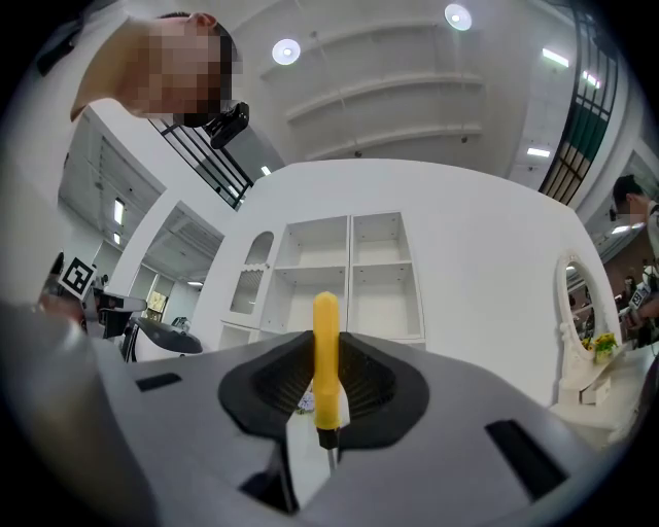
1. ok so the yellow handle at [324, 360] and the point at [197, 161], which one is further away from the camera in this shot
point at [197, 161]
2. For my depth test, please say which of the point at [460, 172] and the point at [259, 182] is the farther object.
point at [259, 182]
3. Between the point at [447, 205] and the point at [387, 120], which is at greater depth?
point at [387, 120]
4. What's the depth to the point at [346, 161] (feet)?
5.7
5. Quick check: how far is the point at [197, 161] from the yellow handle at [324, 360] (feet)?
9.6
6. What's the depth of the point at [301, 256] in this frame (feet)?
3.6
